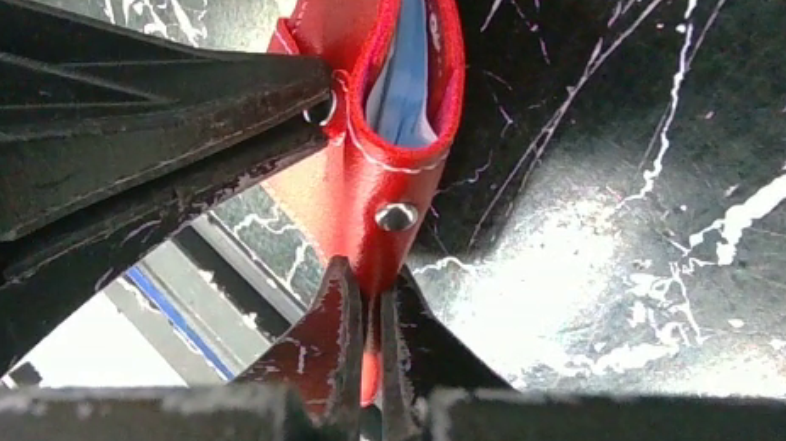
the wallet separation from fingertips: 4.8 cm.
